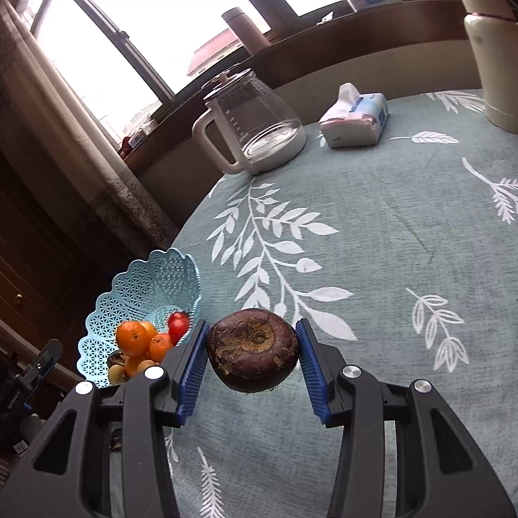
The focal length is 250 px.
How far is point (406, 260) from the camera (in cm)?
18.3
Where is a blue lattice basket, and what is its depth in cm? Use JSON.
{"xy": [144, 279], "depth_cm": 34.9}
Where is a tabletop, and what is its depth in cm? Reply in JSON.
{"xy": [394, 247], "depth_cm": 19.8}
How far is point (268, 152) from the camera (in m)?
0.43
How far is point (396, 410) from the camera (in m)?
0.06
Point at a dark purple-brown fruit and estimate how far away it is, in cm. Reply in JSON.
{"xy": [252, 351], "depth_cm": 9.9}
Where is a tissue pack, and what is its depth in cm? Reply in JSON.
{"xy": [355, 116], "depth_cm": 30.2}
